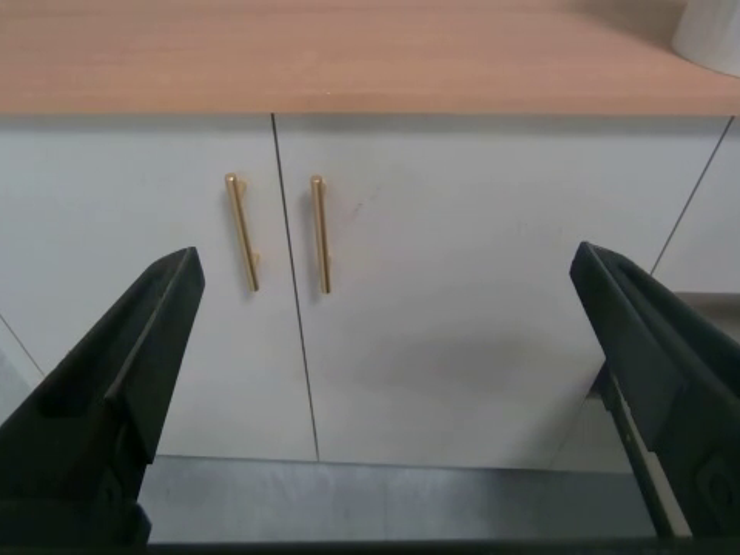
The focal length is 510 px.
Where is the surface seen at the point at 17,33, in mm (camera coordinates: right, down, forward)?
(-318, -221, 439)

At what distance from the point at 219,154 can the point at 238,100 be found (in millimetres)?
57

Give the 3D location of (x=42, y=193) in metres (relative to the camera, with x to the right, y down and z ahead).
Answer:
(-0.302, -0.077, 0.449)

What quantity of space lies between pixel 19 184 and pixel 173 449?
47.0 cm

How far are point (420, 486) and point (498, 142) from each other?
2.099ft

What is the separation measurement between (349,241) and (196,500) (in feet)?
1.976

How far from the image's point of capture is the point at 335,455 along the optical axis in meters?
0.746

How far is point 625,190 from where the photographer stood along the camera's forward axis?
1.426ft

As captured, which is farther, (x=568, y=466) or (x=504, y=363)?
(x=568, y=466)

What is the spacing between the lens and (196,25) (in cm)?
45.1

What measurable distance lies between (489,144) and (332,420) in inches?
17.19

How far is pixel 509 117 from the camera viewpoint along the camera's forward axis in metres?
0.390

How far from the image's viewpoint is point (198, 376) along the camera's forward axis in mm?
625

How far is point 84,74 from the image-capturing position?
385 mm

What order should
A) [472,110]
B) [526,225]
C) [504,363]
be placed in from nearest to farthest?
[472,110] → [526,225] → [504,363]

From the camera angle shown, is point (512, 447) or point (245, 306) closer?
point (245, 306)

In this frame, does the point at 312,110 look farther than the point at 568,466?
No

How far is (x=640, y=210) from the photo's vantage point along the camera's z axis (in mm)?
448

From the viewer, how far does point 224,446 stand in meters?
0.740

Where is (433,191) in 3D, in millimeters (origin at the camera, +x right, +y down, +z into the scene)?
(55, -74, 436)

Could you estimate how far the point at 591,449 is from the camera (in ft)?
2.413

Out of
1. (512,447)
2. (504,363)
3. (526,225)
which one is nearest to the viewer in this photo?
(526,225)

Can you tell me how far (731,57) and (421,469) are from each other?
2.343ft
